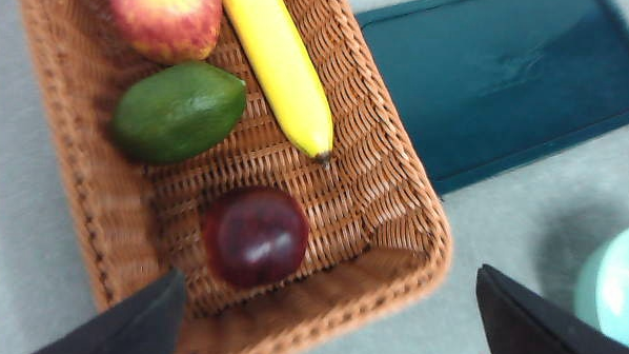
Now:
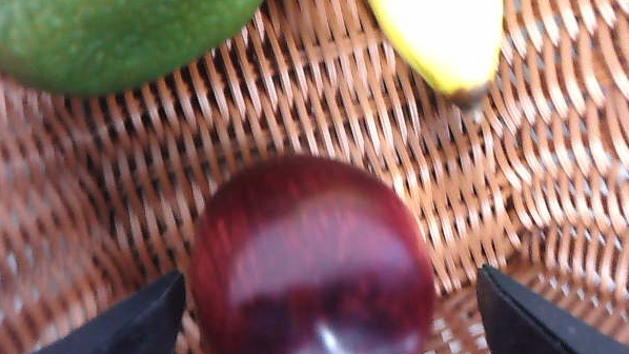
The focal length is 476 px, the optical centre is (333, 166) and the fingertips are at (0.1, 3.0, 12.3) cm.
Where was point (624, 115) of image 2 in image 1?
[387, 163]
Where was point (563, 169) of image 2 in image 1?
[376, 195]
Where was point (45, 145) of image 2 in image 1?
[136, 193]
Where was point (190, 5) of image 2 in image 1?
[207, 124]
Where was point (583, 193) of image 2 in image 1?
[385, 205]
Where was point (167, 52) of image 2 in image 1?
[196, 143]
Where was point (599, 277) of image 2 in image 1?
[397, 244]
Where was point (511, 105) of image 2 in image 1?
[352, 171]
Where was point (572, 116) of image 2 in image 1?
[373, 168]
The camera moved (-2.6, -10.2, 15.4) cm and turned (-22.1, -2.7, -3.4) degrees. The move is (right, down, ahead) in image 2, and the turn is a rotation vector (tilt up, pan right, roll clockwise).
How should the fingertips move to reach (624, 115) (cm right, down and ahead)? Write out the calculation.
Same point in image 1: (387, 163)
Lens distortion: small
Corrected for the turn = (387, 163) rotated by (22.1, 2.7, 3.4) degrees = (421, -27)
Parallax in x = 421 - 624 = -203 px
Pixels from centre = 421 - 333 = 88 px
Depth = (focal length × move right - pixels from centre × move ahead) / parallax = (476 × (-2.6) - 88 × 15.4) / (-203) = (-1237.6 - 1355.2) / (-203) = -2592.8 / (-203) = 12.8 cm
Right of the camera = (x - centre x) × depth / focal length = (624 - 333) × 12.8 / 476 = 7.8 cm
Down from the camera = (y - centre y) × depth / focal length = (115 - 166) × 12.8 / 476 = -1.4 cm
From the fingertips = (right, down, depth) - fingertips = (7.8, -1.4, 12.8) - (0.1, 3.0, 12.3) = (7.7, -4.4, 0.5) cm
Between the fingers? no
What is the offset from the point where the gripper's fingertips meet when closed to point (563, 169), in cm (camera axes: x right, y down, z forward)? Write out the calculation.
Same point in image 1: (376, 195)
Lens distortion: small
Corrected for the turn = (376, 195) rotated by (22.1, 2.7, 3.4) degrees = (406, 9)
Parallax in y = 9 - 169 = -160 px
Pixels from centre = 9 - 166 = -157 px
Depth = (focal length × move down - pixels from centre × move ahead) / parallax = (476 × (-10.2) - (-157) × 15.4) / (-160) = (-4855.2 - (-2417.8)) / (-160) = -2437.4 / (-160) = 15.2 cm
Right of the camera = (x - centre x) × depth / focal length = (563 - 333) × 15.2 / 476 = 7.3 cm
Down from the camera = (y - centre y) × depth / focal length = (169 - 166) × 15.2 / 476 = 0.1 cm
From the fingertips = (right, down, depth) - fingertips = (7.3, 0.1, 15.2) - (0.1, 3.0, 12.3) = (7.2, -2.9, 2.9) cm
Between the fingers? no
